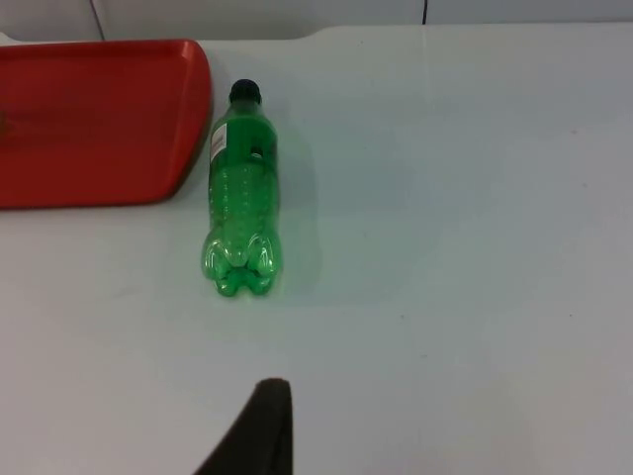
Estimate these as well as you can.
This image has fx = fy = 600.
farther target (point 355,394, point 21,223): point 21,223
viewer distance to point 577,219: 0.52 m
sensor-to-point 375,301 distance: 0.47 m
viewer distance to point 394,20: 0.72 m
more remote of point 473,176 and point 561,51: point 561,51
